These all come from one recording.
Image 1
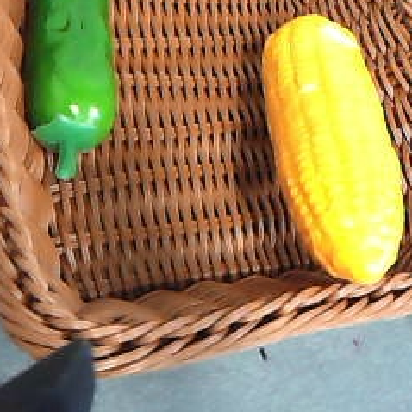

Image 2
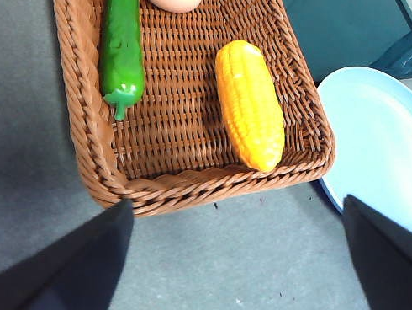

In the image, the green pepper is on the left.
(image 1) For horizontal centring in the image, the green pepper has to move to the right.
